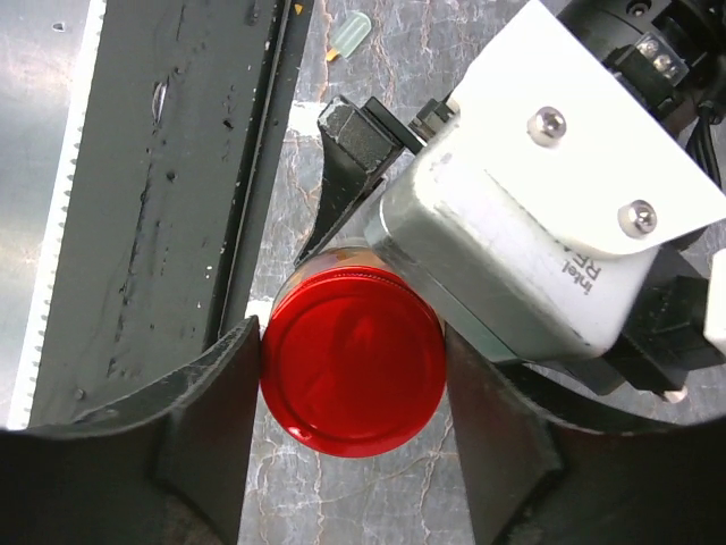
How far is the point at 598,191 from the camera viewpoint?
2.60 inches

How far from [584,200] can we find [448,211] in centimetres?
2.1

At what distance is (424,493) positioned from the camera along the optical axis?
275 mm

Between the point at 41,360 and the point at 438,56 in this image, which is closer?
the point at 438,56

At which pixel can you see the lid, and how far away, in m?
[353, 363], 0.144 m

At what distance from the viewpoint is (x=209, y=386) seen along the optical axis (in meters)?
0.098

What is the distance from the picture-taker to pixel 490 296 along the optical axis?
7.0 cm

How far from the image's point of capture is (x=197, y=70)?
0.286 m

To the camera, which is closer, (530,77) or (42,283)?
(530,77)

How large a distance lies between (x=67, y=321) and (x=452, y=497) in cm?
27.8

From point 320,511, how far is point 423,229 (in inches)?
10.66

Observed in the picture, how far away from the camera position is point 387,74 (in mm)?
274

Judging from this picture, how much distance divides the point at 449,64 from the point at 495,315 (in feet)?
0.788

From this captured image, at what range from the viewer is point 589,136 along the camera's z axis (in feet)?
0.221

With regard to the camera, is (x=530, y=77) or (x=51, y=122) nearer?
(x=530, y=77)

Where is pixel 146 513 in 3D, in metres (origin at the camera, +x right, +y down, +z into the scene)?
(-0.034, 0.038, 0.070)

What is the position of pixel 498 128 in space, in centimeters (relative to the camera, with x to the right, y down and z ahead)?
(2.0, -2.1, 6.4)

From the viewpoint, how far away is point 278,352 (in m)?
0.144
